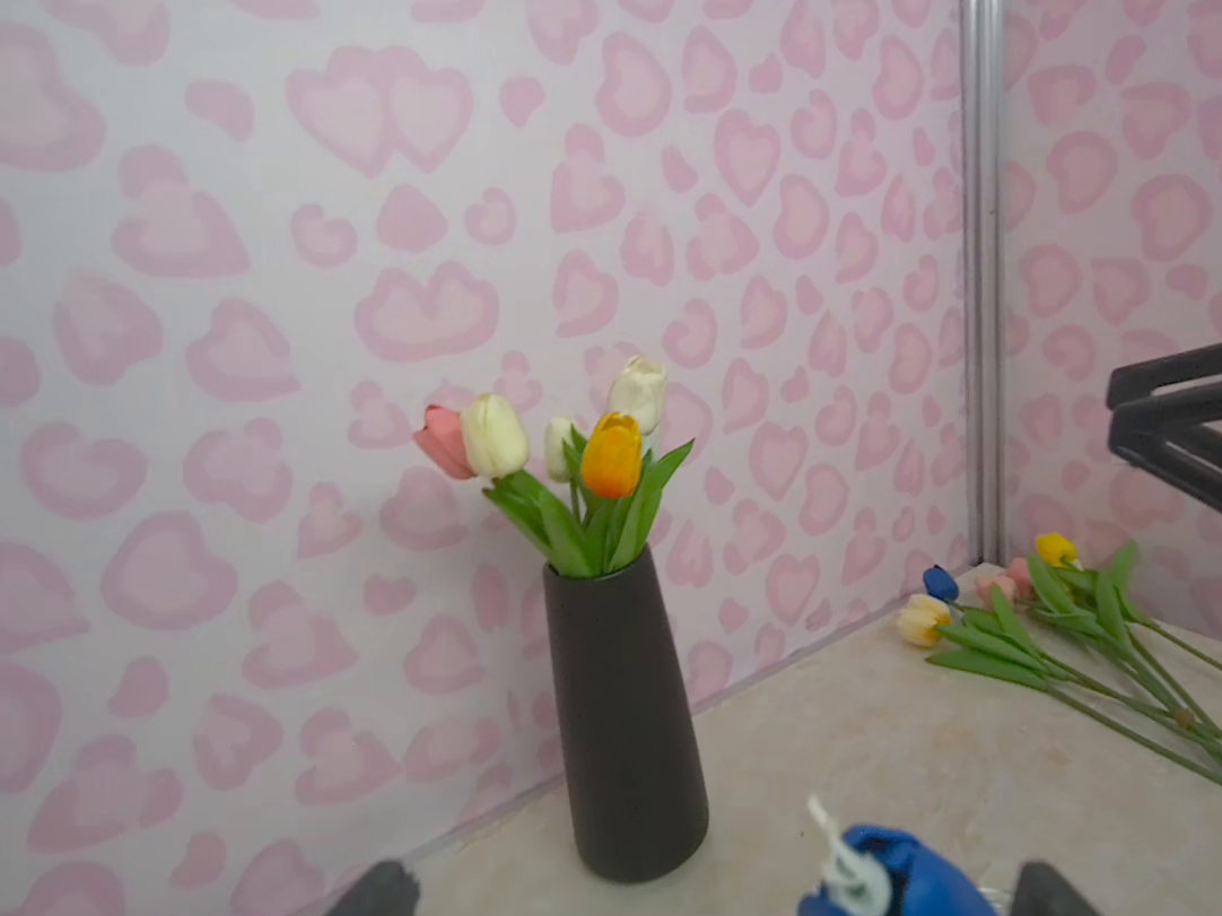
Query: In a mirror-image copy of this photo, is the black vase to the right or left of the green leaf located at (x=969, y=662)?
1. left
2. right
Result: 2.
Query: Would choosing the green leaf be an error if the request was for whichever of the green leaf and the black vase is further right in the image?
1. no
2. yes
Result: 1.
